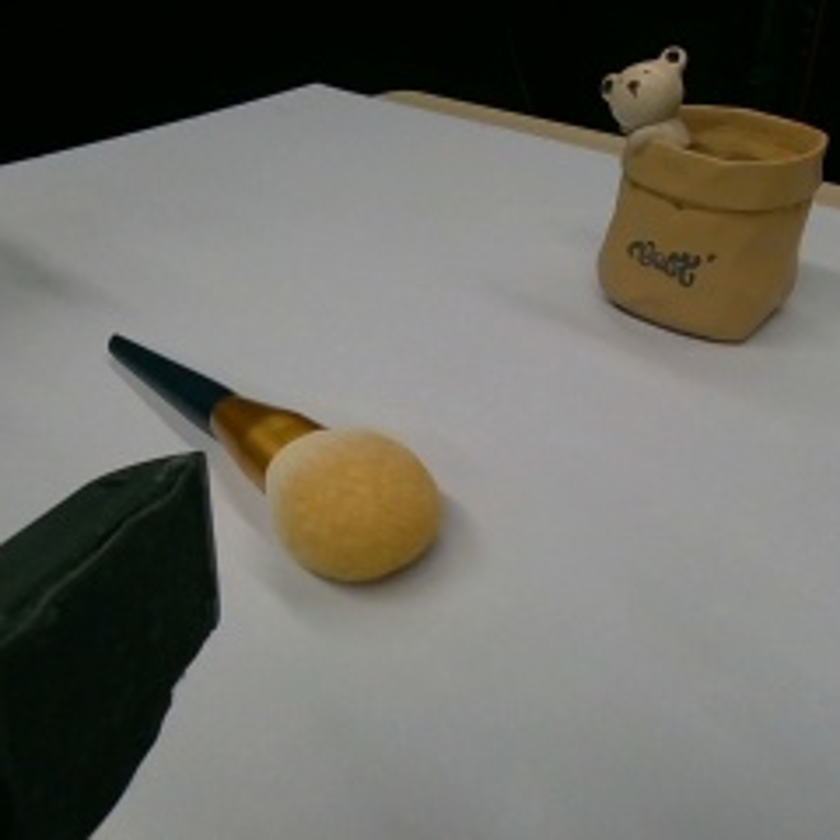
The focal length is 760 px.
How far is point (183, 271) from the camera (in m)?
0.383
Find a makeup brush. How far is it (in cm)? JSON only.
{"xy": [351, 491], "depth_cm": 20.5}
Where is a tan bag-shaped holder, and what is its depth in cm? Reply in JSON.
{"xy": [701, 250], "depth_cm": 29.6}
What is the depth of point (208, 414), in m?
0.260
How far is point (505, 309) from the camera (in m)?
0.345
